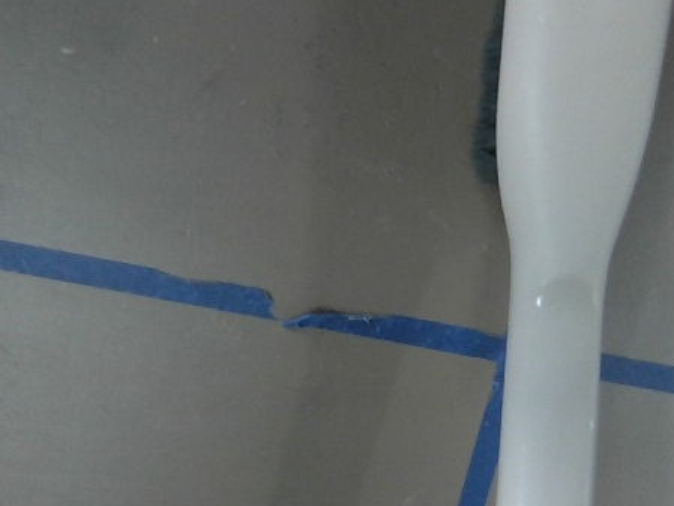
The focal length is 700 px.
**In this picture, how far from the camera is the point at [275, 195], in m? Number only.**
0.224

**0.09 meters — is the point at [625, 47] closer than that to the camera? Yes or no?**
No.

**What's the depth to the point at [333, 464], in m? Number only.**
0.245

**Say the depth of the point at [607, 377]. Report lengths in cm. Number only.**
23.4

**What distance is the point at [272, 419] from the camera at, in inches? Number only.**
9.5

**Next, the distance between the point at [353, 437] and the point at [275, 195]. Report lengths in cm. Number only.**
8.8

